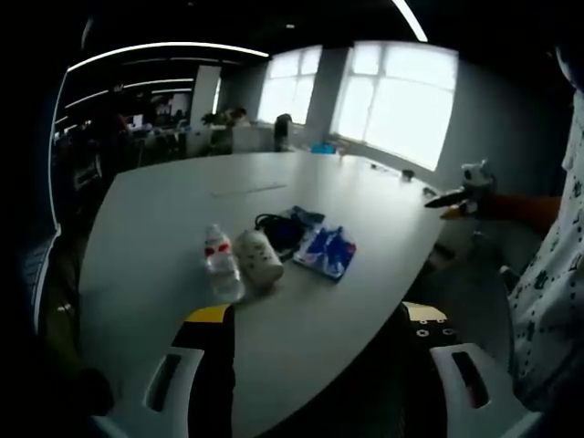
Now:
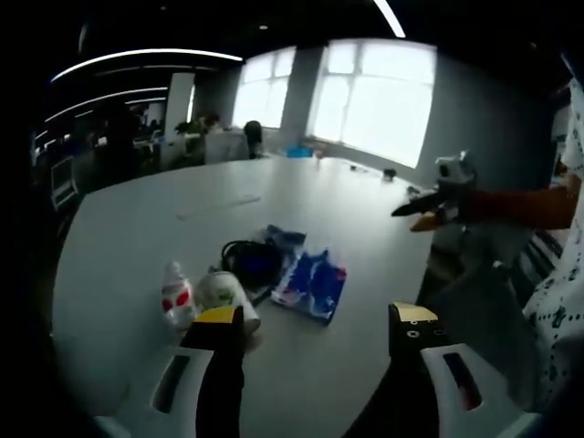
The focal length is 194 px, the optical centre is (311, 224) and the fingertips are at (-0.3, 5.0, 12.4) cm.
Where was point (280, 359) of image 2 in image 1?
[295, 304]
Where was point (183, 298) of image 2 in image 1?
[224, 247]
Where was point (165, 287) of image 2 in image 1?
[207, 240]
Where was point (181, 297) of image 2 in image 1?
[221, 246]
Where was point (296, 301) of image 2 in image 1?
[313, 261]
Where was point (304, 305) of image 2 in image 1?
[319, 265]
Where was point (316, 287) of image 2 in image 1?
[330, 253]
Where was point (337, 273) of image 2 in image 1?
[348, 246]
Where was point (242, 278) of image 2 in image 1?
[270, 241]
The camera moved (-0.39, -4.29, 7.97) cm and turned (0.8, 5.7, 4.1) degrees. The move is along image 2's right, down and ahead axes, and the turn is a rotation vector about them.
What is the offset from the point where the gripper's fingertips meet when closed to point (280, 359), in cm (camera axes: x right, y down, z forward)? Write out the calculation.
Match in image 1: (295, 304)
Lens distortion: too large to triangulate
Estimated depth ≈ 20.8 cm
Right of the camera ≈ -4.1 cm
Down from the camera ≈ 17.9 cm
Offset = (right, down, depth) − fingertips = (-4.1, 17.9, 20.8) − (-0.3, 5.0, 12.4) = (-3.8, 12.9, 8.4) cm
If I closed now, would that point be between the fingertips? no
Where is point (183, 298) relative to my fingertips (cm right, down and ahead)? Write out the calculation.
Match in image 1: (224, 247)
Lens distortion: too large to triangulate
Estimated depth ≈ 19.6 cm
Right of the camera ≈ -16.4 cm
Down from the camera ≈ 9.6 cm
Offset = (right, down, depth) − fingertips = (-16.4, 9.6, 19.6) − (-0.3, 5.0, 12.4) = (-16.1, 4.6, 7.2) cm
If I closed now, would that point be between the fingertips? no
